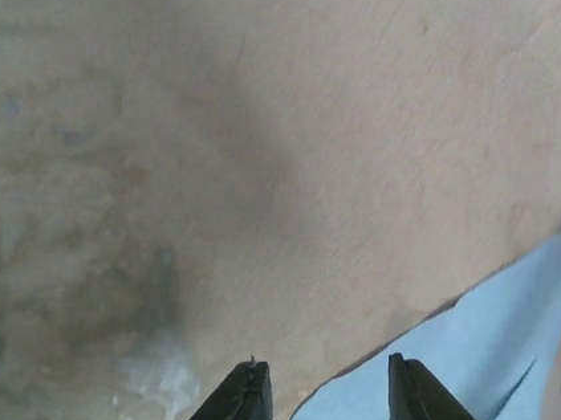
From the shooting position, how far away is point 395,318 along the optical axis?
0.14 m

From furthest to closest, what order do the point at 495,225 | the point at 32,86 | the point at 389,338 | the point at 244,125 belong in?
the point at 495,225 > the point at 389,338 > the point at 244,125 > the point at 32,86

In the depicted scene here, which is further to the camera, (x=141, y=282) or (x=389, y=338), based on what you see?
(x=389, y=338)

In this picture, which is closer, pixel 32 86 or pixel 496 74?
pixel 32 86

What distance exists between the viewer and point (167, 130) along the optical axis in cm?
10.2

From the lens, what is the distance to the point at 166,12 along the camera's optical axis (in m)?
0.10

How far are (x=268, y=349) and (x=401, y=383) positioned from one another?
0.146 ft

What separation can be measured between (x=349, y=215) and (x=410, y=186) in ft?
0.07

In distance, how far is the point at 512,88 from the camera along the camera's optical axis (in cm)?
15.9

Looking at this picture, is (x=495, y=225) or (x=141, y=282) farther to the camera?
(x=495, y=225)

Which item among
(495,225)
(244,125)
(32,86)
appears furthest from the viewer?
(495,225)

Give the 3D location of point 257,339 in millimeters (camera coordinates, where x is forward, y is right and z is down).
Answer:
(118, -5, 29)

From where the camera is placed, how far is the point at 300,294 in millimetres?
123

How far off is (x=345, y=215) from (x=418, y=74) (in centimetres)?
4.4

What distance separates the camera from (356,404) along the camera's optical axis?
0.14 meters

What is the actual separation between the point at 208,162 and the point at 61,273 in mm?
34

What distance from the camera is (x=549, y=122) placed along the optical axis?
0.17 metres

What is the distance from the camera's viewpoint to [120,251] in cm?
10.0

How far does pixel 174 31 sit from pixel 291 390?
0.09m

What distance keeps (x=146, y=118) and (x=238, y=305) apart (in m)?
0.04

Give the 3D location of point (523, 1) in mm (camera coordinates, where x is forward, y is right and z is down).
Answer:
(157, 77, -66)

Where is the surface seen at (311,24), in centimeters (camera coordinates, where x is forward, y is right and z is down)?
(11.6, 0.7, -4.2)

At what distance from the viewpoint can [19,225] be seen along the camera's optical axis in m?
0.09
